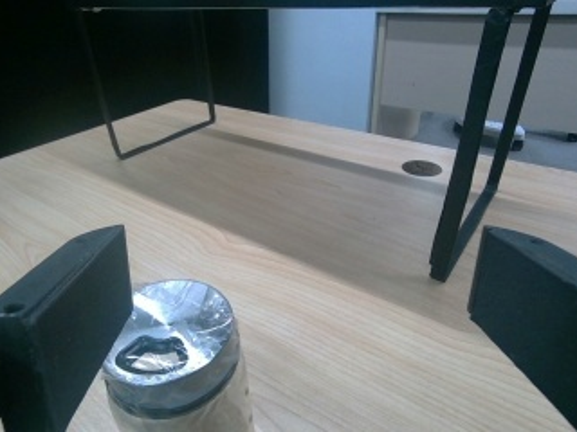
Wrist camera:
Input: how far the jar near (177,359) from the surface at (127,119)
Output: 75.0 cm
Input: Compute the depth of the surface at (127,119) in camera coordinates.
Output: 79.0 cm
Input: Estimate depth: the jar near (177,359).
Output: 14.7 cm
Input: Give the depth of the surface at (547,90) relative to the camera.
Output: 134.9 cm
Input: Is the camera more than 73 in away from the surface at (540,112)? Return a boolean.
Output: false
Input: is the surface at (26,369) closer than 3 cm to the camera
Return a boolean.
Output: false
